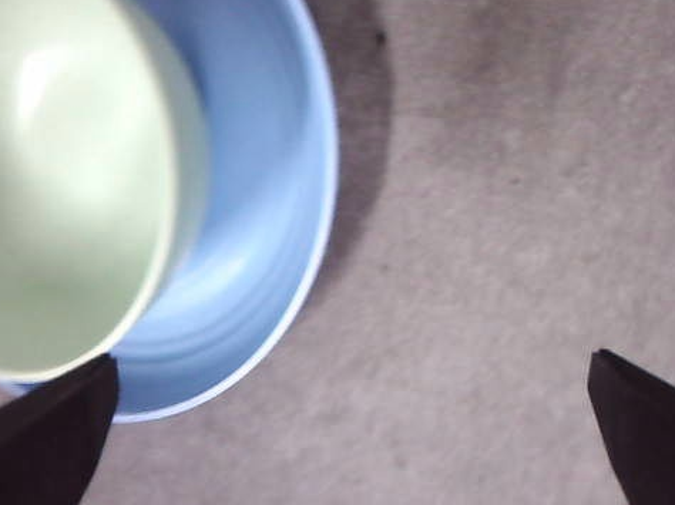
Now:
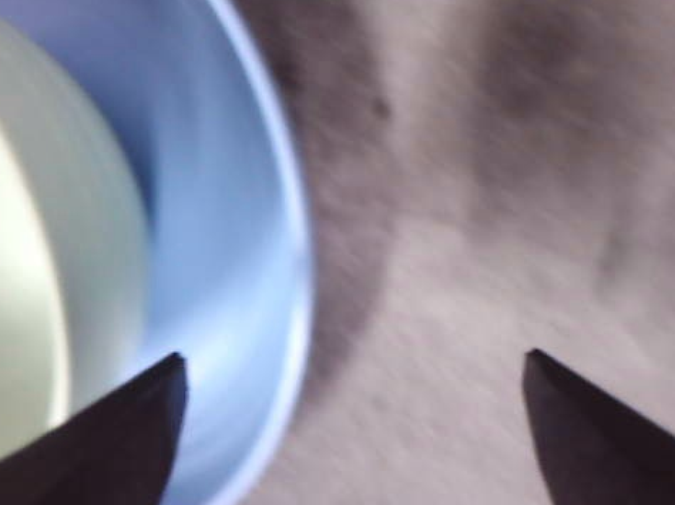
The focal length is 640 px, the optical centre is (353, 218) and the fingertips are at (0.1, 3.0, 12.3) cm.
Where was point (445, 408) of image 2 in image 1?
[435, 262]
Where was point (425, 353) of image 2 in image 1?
[417, 219]
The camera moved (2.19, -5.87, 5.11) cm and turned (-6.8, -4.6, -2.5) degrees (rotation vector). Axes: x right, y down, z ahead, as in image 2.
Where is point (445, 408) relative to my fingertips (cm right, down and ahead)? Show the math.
Match in image 1: (435, 262)
Lens distortion: small
Without the rotation = (435, 262) rotated by (6.8, 4.6, 2.5) degrees = (487, 191)
Disparity in y = 191 - 408 = -217 px
Pixels from centre = 191 - 218 = -27 px
Depth = (focal length * move down - pixels from centre * move ahead) / disparity = (640 * (-5.87) - (-27) * 5.11) / (-217) = (-3756.8 - (-137.97)) / (-217) = -3618.83 / (-217) = 16.7 cm
Right of the camera = (x - centre x) * depth / focal length = (445 - 353) * 16.7 / 640 = 2.4 cm
Down from the camera = (y - centre y) * depth / focal length = (408 - 218) * 16.7 / 640 = 5.0 cm
From the fingertips = (right, down, depth) - fingertips = (2.4, 5.0, 16.7) - (0.1, 3.0, 12.3) = (2.3, 2.0, 4.4) cm
Between the fingers? no
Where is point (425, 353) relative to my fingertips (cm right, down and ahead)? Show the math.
Match in image 1: (417, 219)
Lens distortion: small
Without the rotation = (417, 219) rotated by (6.8, 4.6, 2.5) degrees = (472, 146)
Disparity in y = 146 - 353 = -207 px
Pixels from centre = 146 - 218 = -72 px
Depth = (focal length * move down - pixels from centre * move ahead) / disparity = (640 * (-5.87) - (-72) * 5.11) / (-207) = (-3756.8 - (-367.92)) / (-207) = -3388.88 / (-207) = 16.4 cm
Right of the camera = (x - centre x) * depth / focal length = (425 - 353) * 16.4 / 640 = 1.8 cm
Down from the camera = (y - centre y) * depth / focal length = (353 - 218) * 16.4 / 640 = 3.5 cm
From the fingertips = (right, down, depth) - fingertips = (1.8, 3.5, 16.4) - (0.1, 3.0, 12.3) = (1.7, 0.5, 4.1) cm
Between the fingers? no
